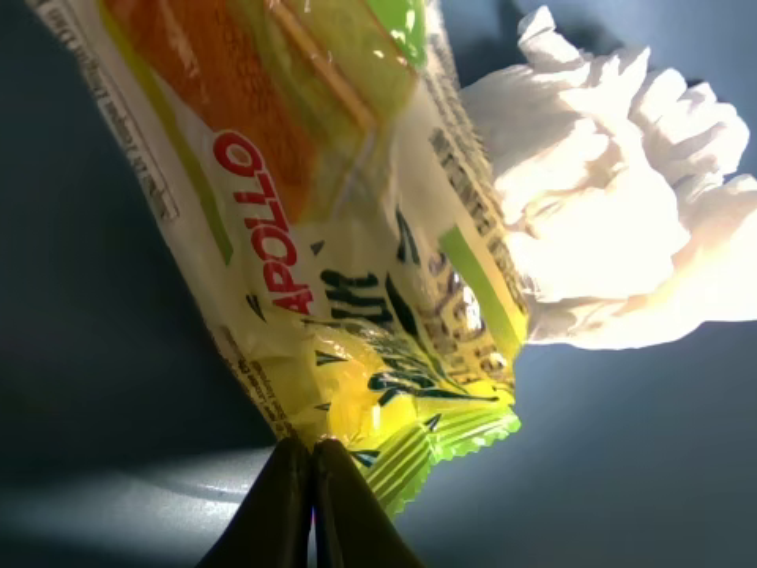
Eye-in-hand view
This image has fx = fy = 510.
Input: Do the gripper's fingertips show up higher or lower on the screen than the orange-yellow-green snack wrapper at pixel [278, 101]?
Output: Lower.
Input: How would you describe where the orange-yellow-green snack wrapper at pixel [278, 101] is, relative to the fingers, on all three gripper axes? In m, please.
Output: 0.003 metres left, then 0.064 metres up, then 0.003 metres forward.
